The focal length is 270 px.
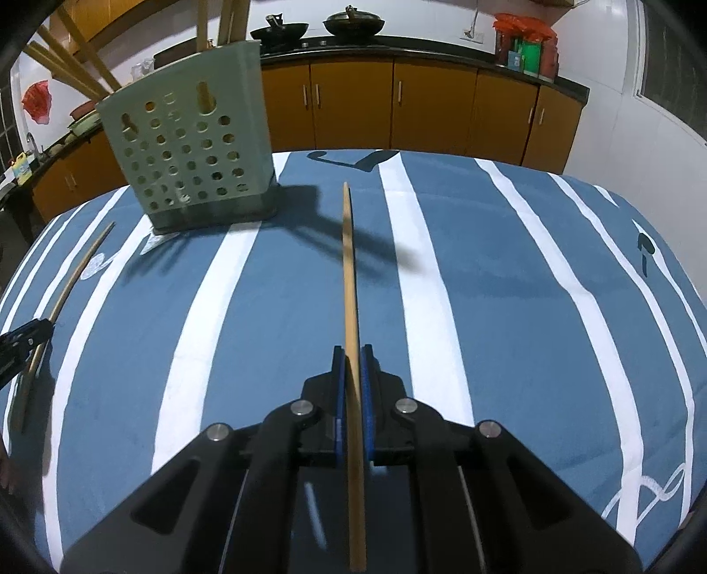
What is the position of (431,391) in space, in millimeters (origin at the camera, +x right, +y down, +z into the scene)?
(39, 50, 122)

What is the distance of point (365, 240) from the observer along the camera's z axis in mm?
194

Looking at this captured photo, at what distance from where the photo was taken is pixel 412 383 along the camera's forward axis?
12.5 centimetres

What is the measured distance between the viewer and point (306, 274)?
6.80 inches

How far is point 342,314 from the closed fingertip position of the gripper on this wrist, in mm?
32

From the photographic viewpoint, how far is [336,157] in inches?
11.42

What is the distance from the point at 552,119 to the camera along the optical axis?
100.0 cm

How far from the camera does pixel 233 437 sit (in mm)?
63

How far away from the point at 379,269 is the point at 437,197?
0.369 ft

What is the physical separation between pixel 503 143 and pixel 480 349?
1.555m

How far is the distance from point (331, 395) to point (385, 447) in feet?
0.093

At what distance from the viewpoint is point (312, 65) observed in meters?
0.915

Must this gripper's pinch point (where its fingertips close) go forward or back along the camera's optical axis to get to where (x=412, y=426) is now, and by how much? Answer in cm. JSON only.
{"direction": "back", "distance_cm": 5.8}

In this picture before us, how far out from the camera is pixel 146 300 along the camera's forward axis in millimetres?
159

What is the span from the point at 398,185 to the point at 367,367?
19.9cm

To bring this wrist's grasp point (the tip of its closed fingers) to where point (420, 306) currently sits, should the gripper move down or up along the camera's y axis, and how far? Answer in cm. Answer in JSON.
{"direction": "up", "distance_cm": 2.6}

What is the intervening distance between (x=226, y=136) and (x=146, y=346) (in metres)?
0.152

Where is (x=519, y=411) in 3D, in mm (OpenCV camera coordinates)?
(86, 64, 110)

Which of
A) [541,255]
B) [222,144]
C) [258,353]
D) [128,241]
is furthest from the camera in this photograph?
[128,241]

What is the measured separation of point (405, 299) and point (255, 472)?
127 millimetres

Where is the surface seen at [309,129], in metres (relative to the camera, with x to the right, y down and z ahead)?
(-0.208, -0.792, 1.177)

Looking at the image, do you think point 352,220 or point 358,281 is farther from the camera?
point 352,220

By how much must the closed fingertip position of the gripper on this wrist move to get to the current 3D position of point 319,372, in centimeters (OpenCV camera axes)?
(-1.7, 0.6, 0.0)

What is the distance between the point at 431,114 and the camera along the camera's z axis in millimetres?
1112

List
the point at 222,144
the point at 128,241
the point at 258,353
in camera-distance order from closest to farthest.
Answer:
the point at 258,353
the point at 222,144
the point at 128,241

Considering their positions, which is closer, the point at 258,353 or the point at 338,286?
the point at 258,353

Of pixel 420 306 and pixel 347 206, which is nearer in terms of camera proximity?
pixel 420 306
